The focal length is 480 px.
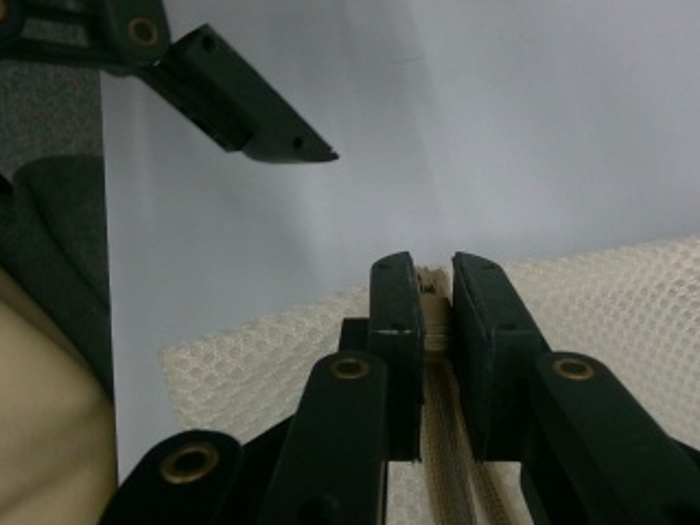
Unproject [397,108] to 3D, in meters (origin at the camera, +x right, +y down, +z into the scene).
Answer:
(0.018, -0.058, 0.176)

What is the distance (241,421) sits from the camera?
4.76 inches

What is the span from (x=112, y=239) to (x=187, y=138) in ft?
0.14

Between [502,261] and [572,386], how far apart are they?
0.10 meters

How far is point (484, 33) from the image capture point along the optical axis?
0.606 feet

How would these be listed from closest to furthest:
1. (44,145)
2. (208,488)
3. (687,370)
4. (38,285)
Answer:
(208,488), (687,370), (38,285), (44,145)

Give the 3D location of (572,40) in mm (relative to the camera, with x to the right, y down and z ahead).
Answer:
(89, -89, 182)

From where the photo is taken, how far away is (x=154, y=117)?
0.18 meters

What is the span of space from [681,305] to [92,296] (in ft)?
0.77

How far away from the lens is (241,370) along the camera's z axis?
11.6cm

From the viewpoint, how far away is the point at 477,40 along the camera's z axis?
18.4cm

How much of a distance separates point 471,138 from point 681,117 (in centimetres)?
8.1

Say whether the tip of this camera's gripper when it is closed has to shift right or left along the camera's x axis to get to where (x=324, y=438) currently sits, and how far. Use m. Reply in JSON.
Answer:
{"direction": "left", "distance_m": 0.021}

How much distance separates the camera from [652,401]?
0.12 meters

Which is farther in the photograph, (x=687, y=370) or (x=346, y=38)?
(x=346, y=38)

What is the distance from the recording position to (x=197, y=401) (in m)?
0.12

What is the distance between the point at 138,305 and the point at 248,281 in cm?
3.7

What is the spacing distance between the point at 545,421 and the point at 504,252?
102 mm

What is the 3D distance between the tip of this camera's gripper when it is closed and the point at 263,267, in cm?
6.8

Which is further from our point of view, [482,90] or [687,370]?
[482,90]

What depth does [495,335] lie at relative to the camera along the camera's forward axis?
0.225 feet

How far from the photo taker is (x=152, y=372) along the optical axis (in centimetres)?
15.5

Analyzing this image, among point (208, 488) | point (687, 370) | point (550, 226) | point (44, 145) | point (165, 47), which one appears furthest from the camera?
point (44, 145)

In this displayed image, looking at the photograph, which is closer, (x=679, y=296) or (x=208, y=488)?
(x=208, y=488)

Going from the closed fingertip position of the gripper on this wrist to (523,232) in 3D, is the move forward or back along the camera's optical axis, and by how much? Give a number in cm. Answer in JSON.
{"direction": "forward", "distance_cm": 4.7}

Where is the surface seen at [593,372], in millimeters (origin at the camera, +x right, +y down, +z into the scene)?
(34, 15, 63)

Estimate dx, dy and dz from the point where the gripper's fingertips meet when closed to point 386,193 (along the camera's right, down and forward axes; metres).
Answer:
(-0.006, -0.030, 0.055)
